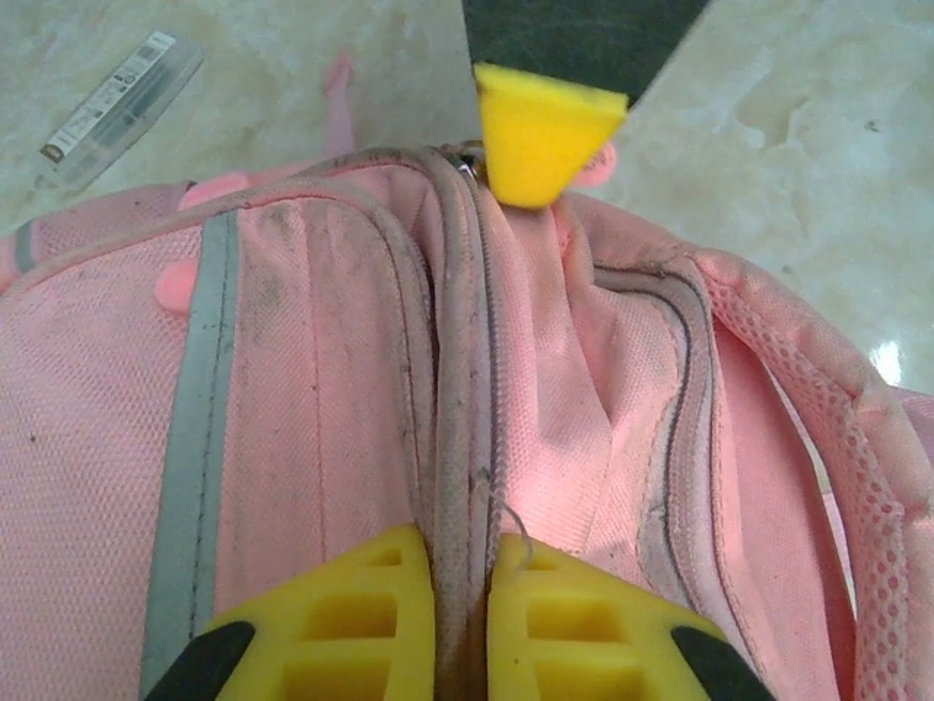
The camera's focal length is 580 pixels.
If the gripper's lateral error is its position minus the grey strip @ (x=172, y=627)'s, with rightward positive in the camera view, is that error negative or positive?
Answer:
positive
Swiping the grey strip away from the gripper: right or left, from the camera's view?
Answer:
left
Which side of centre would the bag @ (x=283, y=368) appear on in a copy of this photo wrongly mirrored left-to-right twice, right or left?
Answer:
left
